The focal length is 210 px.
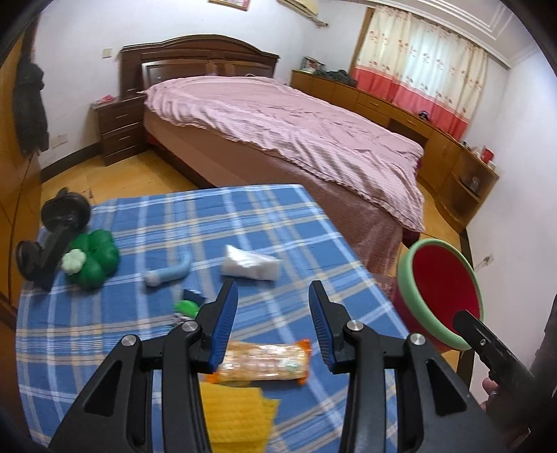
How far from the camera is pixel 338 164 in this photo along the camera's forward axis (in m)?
0.740

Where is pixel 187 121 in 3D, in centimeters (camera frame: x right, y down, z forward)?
(-50.1, -61.4, 102.1)

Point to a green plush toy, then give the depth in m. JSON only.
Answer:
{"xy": [92, 258], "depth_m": 0.198}

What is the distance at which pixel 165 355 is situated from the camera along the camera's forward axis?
58mm

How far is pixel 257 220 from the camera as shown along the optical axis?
1.150 feet

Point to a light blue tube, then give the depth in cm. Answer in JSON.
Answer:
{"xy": [167, 274], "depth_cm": 22.8}

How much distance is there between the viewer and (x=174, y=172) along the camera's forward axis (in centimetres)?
135.7

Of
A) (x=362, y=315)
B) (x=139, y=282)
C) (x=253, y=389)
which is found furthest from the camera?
(x=362, y=315)

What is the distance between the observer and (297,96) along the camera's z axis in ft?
6.209

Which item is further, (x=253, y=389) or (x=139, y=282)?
(x=139, y=282)

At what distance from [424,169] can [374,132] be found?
1.486 meters

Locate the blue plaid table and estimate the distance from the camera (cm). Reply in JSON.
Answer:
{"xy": [278, 223], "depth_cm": 35.6}

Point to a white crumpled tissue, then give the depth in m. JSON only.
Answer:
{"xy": [251, 266], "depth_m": 0.253}

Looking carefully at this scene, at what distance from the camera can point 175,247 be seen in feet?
0.909

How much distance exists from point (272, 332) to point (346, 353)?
0.563 feet

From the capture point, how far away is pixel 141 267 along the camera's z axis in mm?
240

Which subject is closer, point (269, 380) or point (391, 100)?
point (269, 380)

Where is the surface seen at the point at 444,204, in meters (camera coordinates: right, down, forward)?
(1.923, -0.297, 1.869)

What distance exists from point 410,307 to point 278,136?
0.800 m

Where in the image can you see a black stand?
(52,237)

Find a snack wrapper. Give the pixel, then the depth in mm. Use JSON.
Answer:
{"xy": [264, 360], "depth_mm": 178}

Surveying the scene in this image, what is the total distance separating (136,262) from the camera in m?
0.243

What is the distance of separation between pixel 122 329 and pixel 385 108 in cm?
318.5
